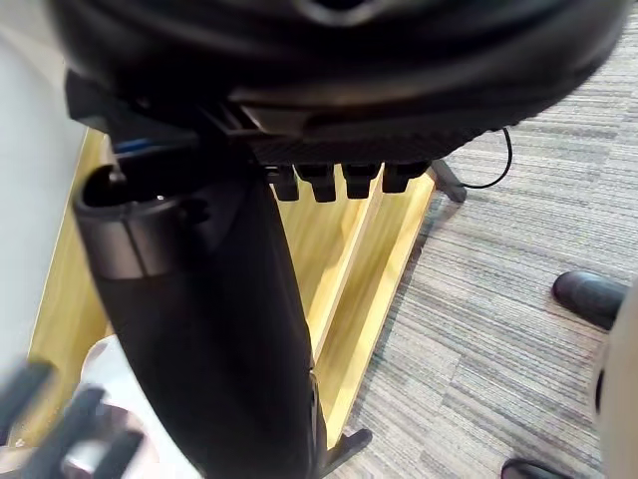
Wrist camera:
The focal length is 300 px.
Find the distance between the spot at pixel (278, 233) and the camera. [meters] Format: JSON

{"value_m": 0.066}

Compare the depth of the spot at pixel (310, 19) and the spot at pixel (478, 280); which is closer to the camera? Format: JSON

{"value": "spot at pixel (310, 19)"}

What is the depth value of the spot at pixel (76, 256) in meters? Format: JSON

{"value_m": 0.345}

In this picture, how far from the camera is the spot at pixel (35, 305) in meters? Format: JSON

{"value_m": 0.341}

